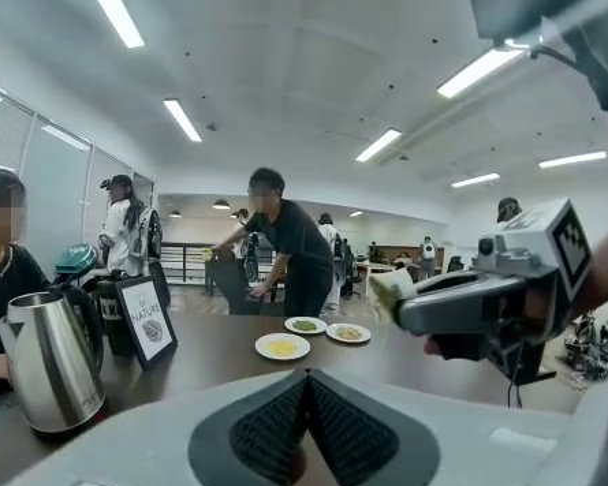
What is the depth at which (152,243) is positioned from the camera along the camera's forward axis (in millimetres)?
1564

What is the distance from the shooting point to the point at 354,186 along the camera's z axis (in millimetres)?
5186

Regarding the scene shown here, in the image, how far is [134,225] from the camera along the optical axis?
4.471 feet

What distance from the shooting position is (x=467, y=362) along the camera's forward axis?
439 millimetres

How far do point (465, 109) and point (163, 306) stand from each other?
4.466 metres

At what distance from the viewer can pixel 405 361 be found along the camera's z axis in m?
0.476

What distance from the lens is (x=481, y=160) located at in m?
3.752

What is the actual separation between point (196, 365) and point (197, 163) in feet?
16.697

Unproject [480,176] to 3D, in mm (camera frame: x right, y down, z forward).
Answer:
(3915, -1606, 3743)

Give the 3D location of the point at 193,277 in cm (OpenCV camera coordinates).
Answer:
(-267.2, 79.3, 460.1)

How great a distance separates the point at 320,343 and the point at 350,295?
173.61 inches

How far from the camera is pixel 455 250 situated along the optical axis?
16.674 feet

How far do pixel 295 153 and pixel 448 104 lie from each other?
332.0 centimetres

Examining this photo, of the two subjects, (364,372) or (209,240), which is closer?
(364,372)

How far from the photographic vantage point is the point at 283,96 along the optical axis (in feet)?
11.022

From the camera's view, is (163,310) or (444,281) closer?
(444,281)

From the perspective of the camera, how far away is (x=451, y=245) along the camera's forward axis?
5274mm

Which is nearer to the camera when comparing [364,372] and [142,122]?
[364,372]

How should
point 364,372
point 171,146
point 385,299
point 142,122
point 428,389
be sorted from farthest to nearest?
point 171,146
point 142,122
point 364,372
point 428,389
point 385,299

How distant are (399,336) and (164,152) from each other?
18.591ft

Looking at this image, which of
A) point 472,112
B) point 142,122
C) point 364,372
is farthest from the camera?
point 142,122

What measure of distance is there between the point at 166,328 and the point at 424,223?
6782 mm

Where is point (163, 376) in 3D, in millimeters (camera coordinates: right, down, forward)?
(-311, 280, 343)
